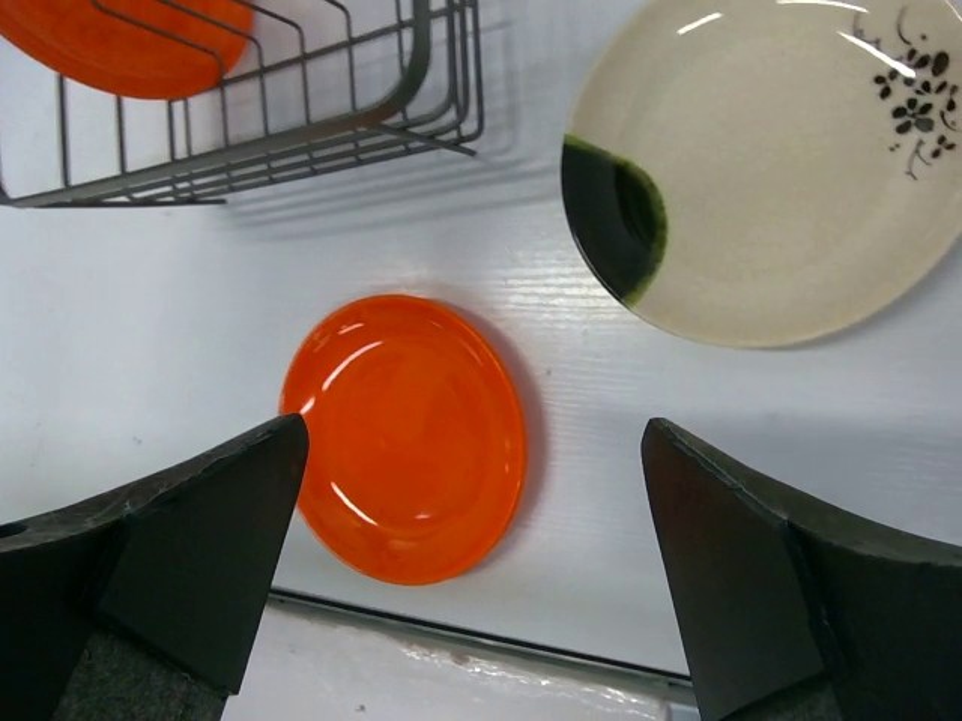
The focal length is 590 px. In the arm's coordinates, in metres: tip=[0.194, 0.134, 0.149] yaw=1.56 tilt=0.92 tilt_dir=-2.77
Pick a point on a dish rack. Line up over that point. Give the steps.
Dish rack: at (338, 86)
Going straight down, the gripper lands at: (613, 387)
Gap right in the image: about -0.154 m
Gap up in the image: about 0.162 m
Image right, in the arm's axes = (cos(yaw), sin(yaw)) = (cos(1.56), sin(1.56)) = (0.011, 1.000)
Image up, in the arm's axes = (-sin(yaw), cos(yaw)) = (-1.000, 0.011)
Move = gap right * image right + gap up * image up = -0.154 * (0.011, 1.000) + 0.162 * (-1.000, 0.011) = (-0.164, -0.152) m
Goal = tip + move = (0.194, 0.134) + (-0.164, -0.152) = (0.030, -0.018) m
Length of the move = sqrt((-0.164)^2 + (-0.152)^2) = 0.224 m
Already lined up (within 0.02 m)? 0.224 >= 0.02, so no
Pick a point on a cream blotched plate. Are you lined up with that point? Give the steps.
Cream blotched plate: at (762, 156)
Going straight down, the gripper lands at: (613, 387)
Gap right in the image: about 0.062 m
Gap up in the image: about 0.098 m
Image right, in the arm's axes = (cos(yaw), sin(yaw)) = (cos(1.56), sin(1.56)) = (0.011, 1.000)
Image up, in the arm's axes = (-sin(yaw), cos(yaw)) = (-1.000, 0.011)
Move = gap right * image right + gap up * image up = 0.062 * (0.011, 1.000) + 0.098 * (-1.000, 0.011) = (-0.097, 0.063) m
Goal = tip + move = (0.194, 0.134) + (-0.097, 0.063) = (0.097, 0.197) m
Length of the move = sqrt((-0.097)^2 + 0.063^2) = 0.116 m
Lined up (within 0.02 m)? 0.116 >= 0.02, so no
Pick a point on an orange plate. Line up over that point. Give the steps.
Orange plate: at (406, 398)
Going straight down, the gripper lands at: (613, 387)
Gap right in the image: about -0.109 m
Gap up in the image: about -0.010 m
Image right, in the arm's axes = (cos(yaw), sin(yaw)) = (cos(1.56), sin(1.56)) = (0.011, 1.000)
Image up, in the arm's axes = (-sin(yaw), cos(yaw)) = (-1.000, 0.011)
Move = gap right * image right + gap up * image up = -0.109 * (0.011, 1.000) + (-0.010) * (-1.000, 0.011) = (0.009, -0.109) m
Goal = tip + move = (0.194, 0.134) + (0.009, -0.109) = (0.203, 0.025) m
Length of the move = sqrt(0.009^2 + (-0.109)^2) = 0.109 m
Already lined up (within 0.02 m)? 0.109 >= 0.02, so no
